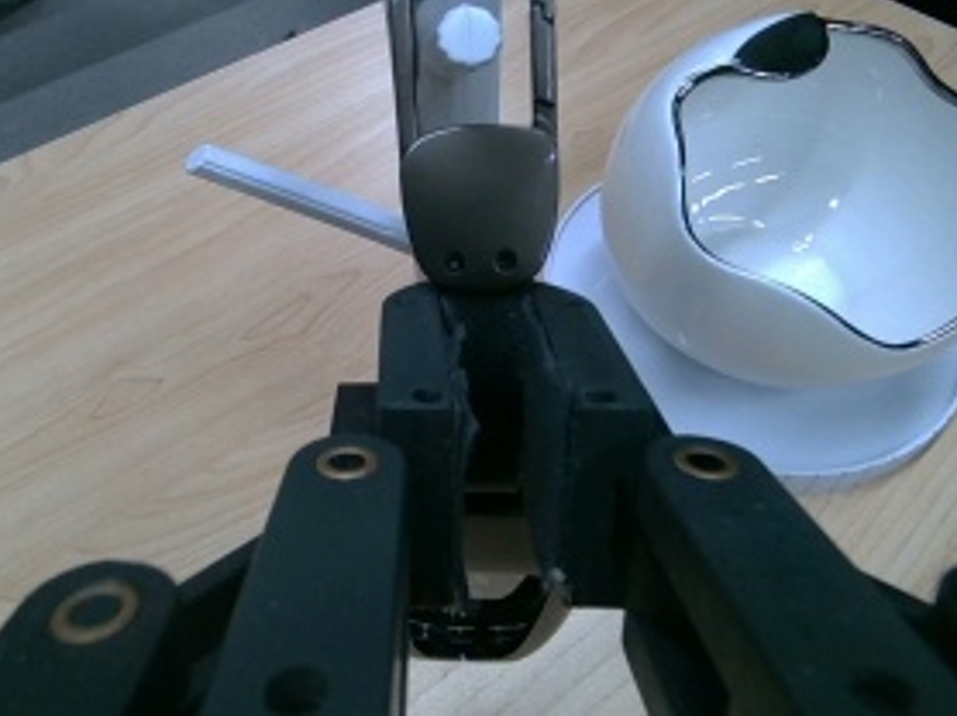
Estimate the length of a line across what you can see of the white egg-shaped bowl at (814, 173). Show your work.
True size ≈ 13.1 cm
Edges: (787, 382), (832, 20)
Size in pixels = √((832 − 787)² + (382 − 20)²) = 365 px
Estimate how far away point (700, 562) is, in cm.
6.2
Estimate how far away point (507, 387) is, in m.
0.107
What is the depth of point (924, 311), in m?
0.251
